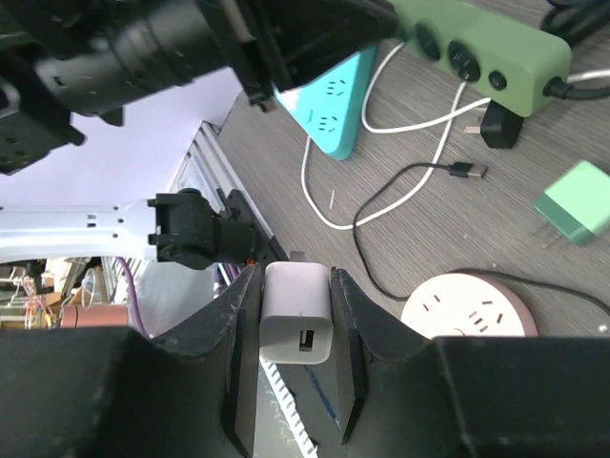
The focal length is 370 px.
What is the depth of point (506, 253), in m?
0.297
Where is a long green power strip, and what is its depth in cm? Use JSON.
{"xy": [460, 35], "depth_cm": 27.4}
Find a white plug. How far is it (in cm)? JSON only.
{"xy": [295, 314], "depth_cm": 12.1}
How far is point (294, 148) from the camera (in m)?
0.514
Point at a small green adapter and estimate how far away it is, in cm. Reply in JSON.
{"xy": [575, 205], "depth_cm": 24.5}
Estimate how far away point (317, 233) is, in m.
0.456
